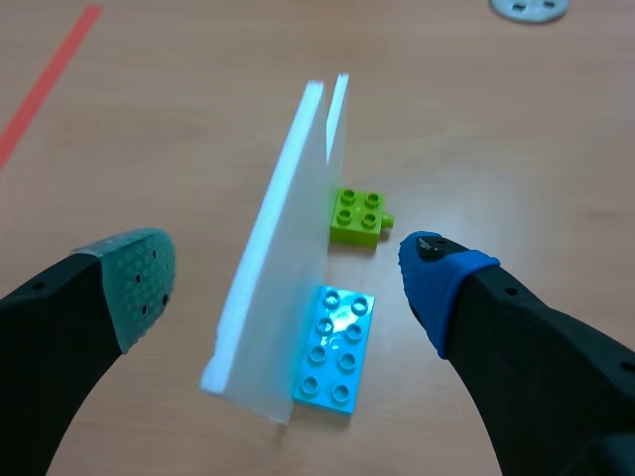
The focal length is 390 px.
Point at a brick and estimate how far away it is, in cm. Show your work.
Location: (335, 349)
Edge pixels: (321, 407), (347, 290)
Size in the image = sqrt((347 - 321)**2 + (407 - 290)**2) = 120 px
Real size ~ 6.3 cm
Depth = focal length * real size / size in the image = 390 * 6.3 / 120 = 20.5 cm
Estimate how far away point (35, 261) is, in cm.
27.0
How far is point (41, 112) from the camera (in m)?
0.351
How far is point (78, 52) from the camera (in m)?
0.396
